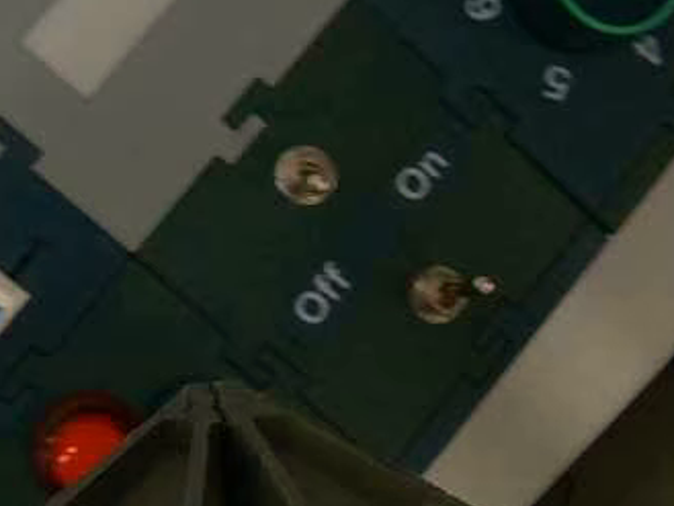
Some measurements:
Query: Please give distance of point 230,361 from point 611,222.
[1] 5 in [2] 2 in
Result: 1
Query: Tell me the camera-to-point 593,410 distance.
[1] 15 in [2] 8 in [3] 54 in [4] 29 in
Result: 1
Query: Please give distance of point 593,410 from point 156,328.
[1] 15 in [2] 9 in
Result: 2
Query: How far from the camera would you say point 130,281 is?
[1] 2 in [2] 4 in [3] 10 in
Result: 3
